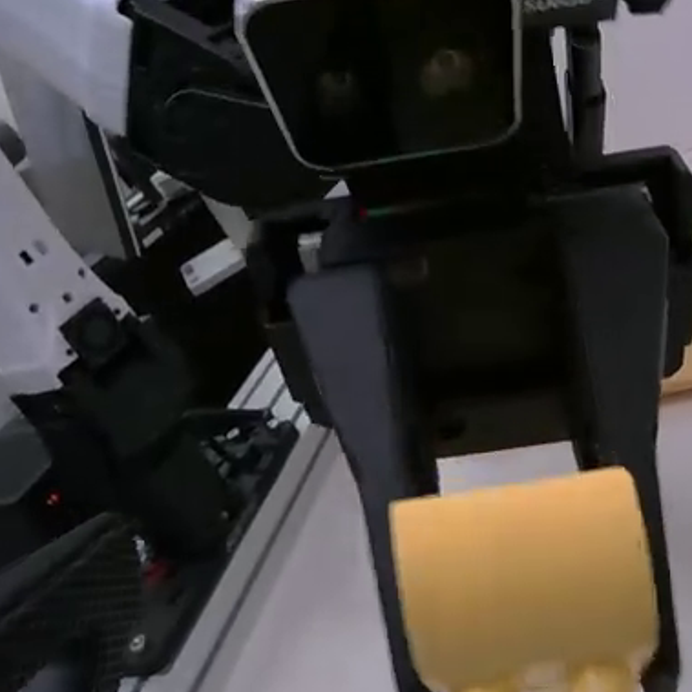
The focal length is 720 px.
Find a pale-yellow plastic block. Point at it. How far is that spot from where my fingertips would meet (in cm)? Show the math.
Where the fingertips would meet: at (443, 548), depth ≈ 9.5 cm
Pale-yellow plastic block: at (528, 588), depth ≈ 9.3 cm
Ahead = object depth − fingertip depth = 9.3 − 9.5 = -0.2 cm
Right of the fingertips ≈ 1.1 cm
Down from the fingertips ≈ 0.5 cm
Distance = √(ahead² + right² + down²) = √((-0.2)² + 1.1² + 0.5²) = 1.2 cm
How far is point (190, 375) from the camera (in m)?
0.458
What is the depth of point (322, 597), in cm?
44.6
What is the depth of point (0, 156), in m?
0.376
